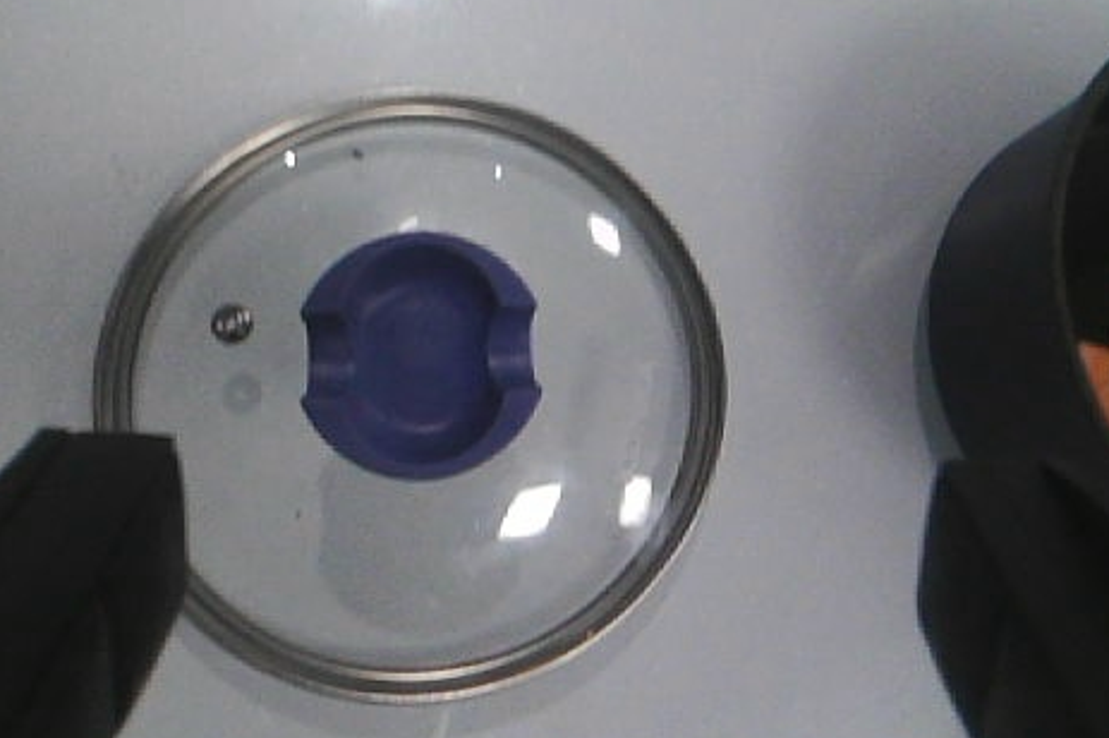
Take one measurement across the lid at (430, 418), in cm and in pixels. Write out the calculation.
Actual span: about 17.0 cm
Edge pixels: (288, 123), (548, 662)
Span in pixels = sqrt((548 - 288)^2 + (662 - 123)^2) = 598 px
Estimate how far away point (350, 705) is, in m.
0.314
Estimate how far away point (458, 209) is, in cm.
35.0
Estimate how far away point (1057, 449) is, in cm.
28.8
